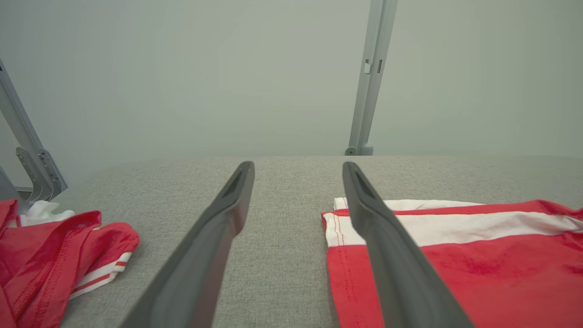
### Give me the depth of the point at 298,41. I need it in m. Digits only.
0.557

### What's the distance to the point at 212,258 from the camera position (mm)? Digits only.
63

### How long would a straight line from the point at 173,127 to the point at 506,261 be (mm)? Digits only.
730

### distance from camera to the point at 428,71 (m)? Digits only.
0.619

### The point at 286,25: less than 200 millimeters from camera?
no

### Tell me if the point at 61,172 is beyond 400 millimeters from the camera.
yes

